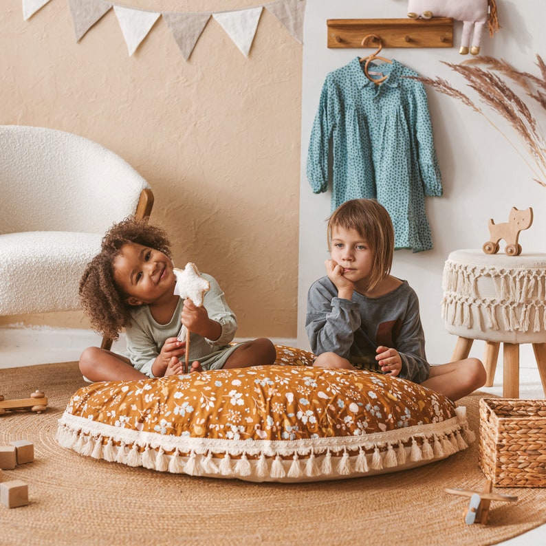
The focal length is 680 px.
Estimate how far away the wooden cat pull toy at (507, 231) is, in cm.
223.0
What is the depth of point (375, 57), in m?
2.625
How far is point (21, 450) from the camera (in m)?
1.511
